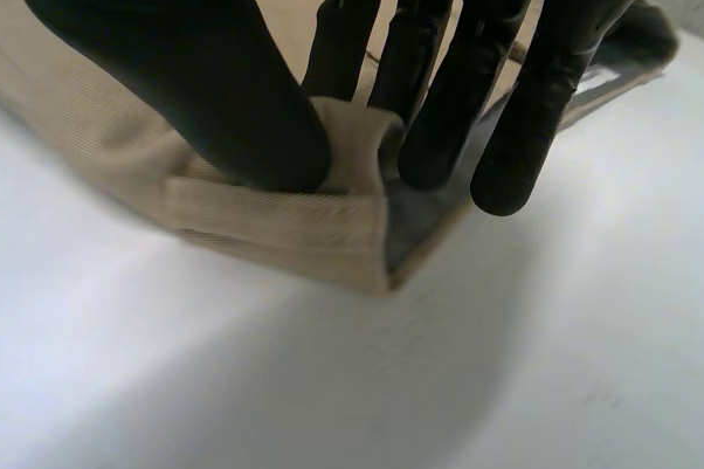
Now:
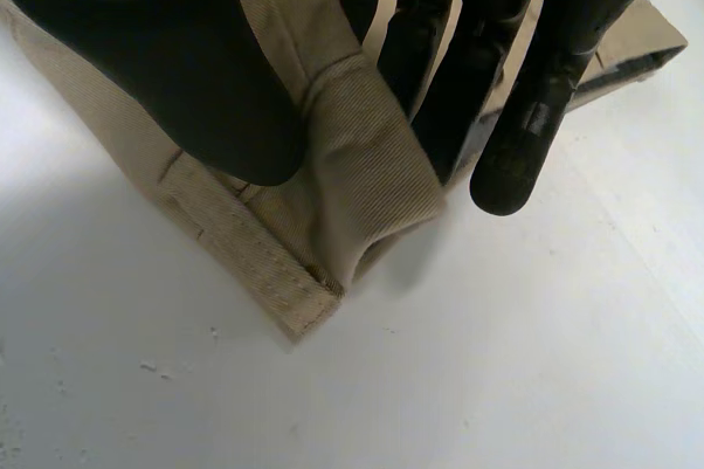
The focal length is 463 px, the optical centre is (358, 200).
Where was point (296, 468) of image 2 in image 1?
out of view
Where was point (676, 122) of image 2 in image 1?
[657, 181]
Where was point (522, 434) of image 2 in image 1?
out of view
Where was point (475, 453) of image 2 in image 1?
out of view
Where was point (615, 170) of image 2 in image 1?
[586, 289]
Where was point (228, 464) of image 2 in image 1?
out of view
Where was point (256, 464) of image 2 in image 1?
out of view
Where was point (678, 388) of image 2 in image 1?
out of view
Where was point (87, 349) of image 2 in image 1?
out of view
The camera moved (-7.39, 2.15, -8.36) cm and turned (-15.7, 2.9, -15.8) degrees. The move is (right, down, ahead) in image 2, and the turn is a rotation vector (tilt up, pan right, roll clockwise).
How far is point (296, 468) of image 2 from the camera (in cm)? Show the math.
Same point in image 1: out of view, so can't triangulate
Depth ~ 11.7 cm
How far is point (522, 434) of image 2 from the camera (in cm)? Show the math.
Same point in image 1: out of view, so can't triangulate
Depth ~ 14.9 cm
